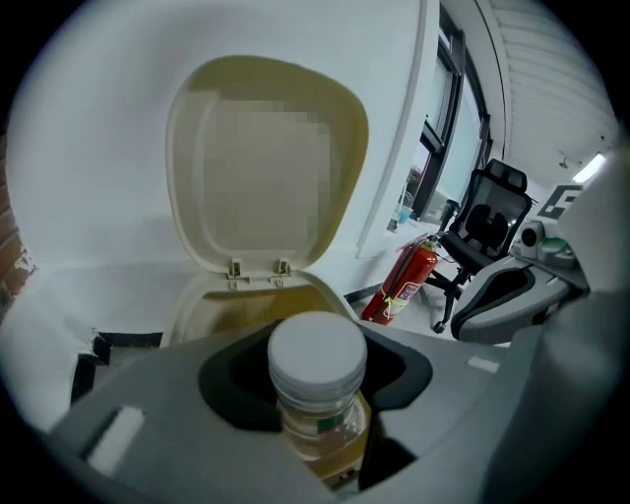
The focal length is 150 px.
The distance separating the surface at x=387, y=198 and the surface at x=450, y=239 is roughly 57 cm.
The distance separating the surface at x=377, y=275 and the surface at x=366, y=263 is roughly 16 cm.
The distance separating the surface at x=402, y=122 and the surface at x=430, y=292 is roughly 112 cm.
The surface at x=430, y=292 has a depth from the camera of 93 cm.
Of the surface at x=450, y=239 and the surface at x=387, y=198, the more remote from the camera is the surface at x=450, y=239.
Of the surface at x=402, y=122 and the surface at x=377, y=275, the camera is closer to the surface at x=402, y=122.
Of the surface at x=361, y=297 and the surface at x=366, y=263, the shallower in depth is the surface at x=366, y=263.
